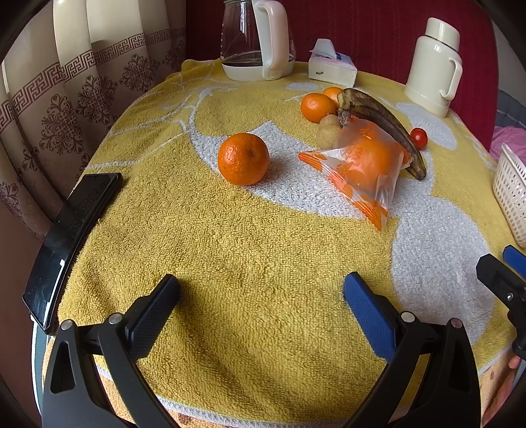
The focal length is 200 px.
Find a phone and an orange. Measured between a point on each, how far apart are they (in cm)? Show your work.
Phone: pixel (92, 195), depth ~ 14.4 cm
Orange: pixel (243, 159), depth ~ 13.5 cm
Offset across the image ~ 15.3 cm
Depth offset = 14.4 - 13.5 = 0.9 cm
Total distance = sqrt(offset across the image**2 + depth offset**2) = sqrt(15.3**2 + 0.9**2) = 15.3 cm
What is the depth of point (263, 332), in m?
0.094
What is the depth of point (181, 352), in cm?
8.5
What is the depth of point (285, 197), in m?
0.150
